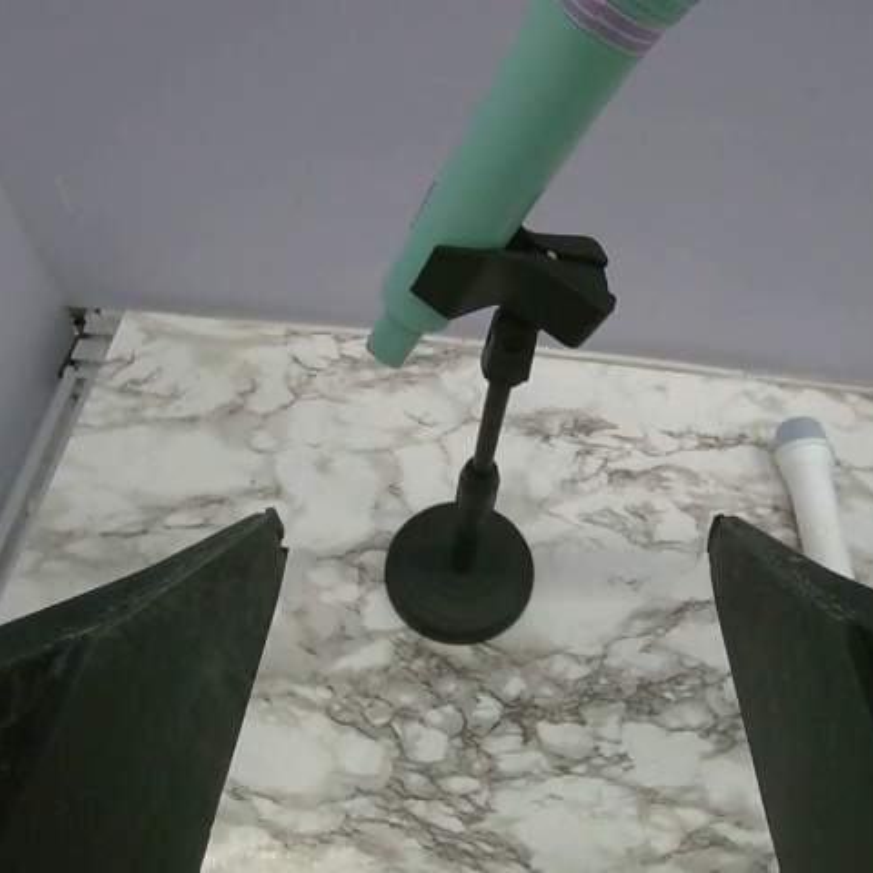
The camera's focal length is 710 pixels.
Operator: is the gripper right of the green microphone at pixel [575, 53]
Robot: no
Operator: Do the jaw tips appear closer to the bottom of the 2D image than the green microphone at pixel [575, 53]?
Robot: Yes.
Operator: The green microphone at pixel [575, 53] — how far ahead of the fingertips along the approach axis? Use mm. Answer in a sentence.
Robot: Projected onto the approach axis, the distance from the fingertips to the green microphone at pixel [575, 53] comes to 125 millimeters.
